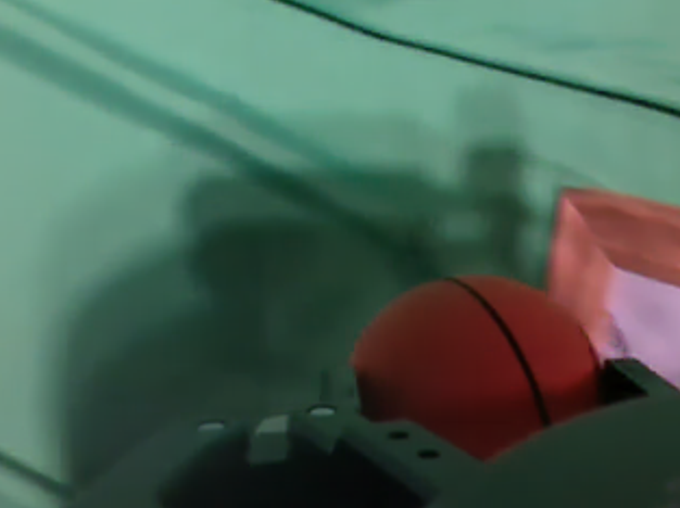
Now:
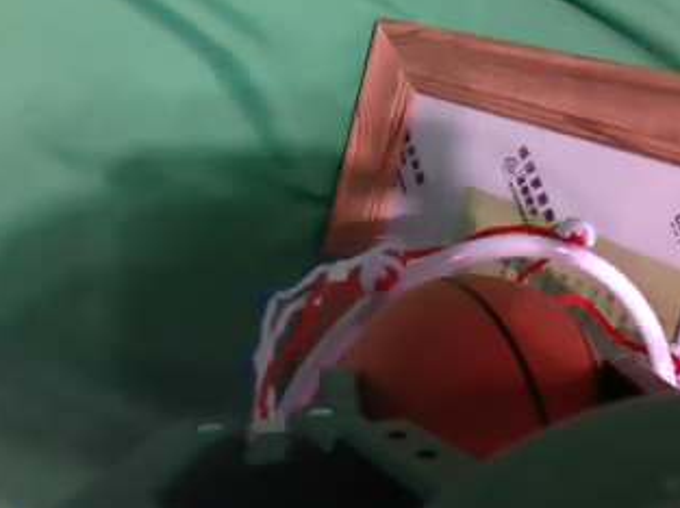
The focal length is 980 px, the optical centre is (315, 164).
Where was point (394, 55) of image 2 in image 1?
[587, 229]
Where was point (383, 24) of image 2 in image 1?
[571, 196]
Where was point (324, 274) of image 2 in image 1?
out of view
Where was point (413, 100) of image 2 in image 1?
[614, 277]
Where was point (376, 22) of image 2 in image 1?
[562, 192]
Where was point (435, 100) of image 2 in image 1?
[642, 278]
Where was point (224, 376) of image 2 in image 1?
out of view
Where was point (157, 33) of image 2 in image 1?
[338, 231]
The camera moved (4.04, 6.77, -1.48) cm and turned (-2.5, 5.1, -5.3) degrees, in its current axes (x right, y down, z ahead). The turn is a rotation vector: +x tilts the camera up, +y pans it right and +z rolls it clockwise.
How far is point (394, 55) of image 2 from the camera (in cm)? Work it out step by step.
In image 1: (587, 229)
Lens distortion: small
With the camera's turn undone = (587, 229) rotated by (2.5, -5.1, 5.3) degrees = (490, 206)
Disparity in y = 206 − 55 = 151 px
Pixels from centre = 206 − 164 = 42 px
Depth = (focal length × move down − pixels from centre × move ahead) / disparity = (980 × 6.77 − 42 × (-1.48)) / 151 = (6634.6 − (-62.16)) / 151 = 6696.76 / 151 = 44.3 cm
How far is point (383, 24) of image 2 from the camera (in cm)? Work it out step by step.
In image 1: (571, 196)
Lens distortion: small
With the camera's turn undone = (571, 196) rotated by (2.5, -5.1, 5.3) degrees = (478, 172)
Disparity in y = 172 − 24 = 148 px
Pixels from centre = 172 − 164 = 8 px
Depth = (focal length × move down − pixels from centre × move ahead) / disparity = (980 × 6.77 − 8 × (-1.48)) / 148 = (6634.6 − (-11.84)) / 148 = 6646.44 / 148 = 44.9 cm
